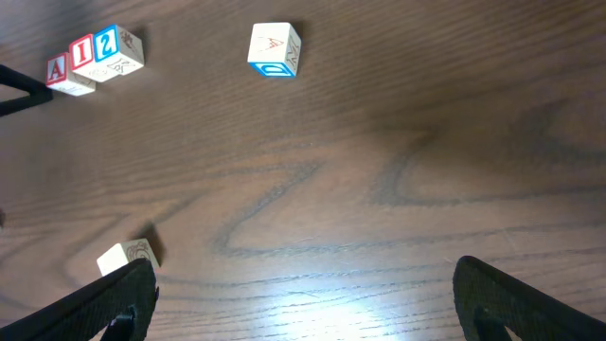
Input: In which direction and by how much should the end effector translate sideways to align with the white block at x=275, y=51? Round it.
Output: left: 2 cm
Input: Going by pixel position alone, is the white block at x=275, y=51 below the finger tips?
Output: no
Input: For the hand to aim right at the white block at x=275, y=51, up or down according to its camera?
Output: up
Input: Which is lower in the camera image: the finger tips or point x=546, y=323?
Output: point x=546, y=323
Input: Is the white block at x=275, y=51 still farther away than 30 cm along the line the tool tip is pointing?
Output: no
